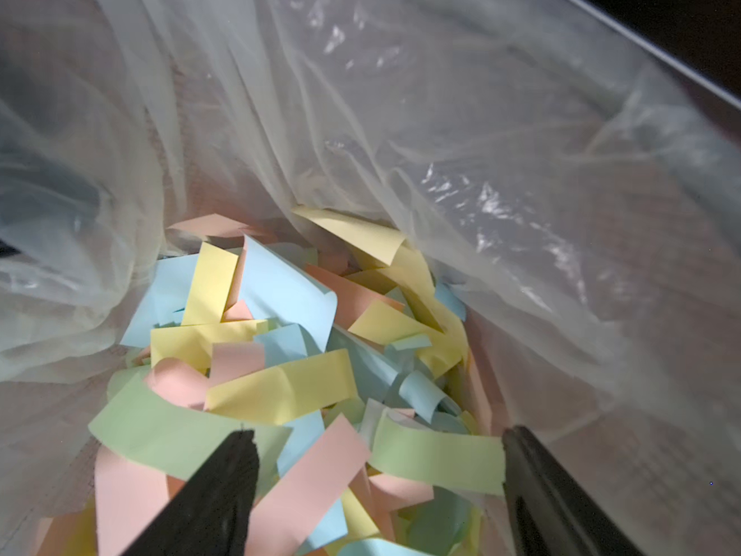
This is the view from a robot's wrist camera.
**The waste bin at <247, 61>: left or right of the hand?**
left

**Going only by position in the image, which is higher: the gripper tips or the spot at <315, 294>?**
the spot at <315, 294>

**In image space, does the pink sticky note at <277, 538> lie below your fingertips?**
yes

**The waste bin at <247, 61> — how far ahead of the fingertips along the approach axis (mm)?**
35 millimeters

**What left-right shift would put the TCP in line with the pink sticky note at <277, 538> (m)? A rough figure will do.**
left: 0.03 meters

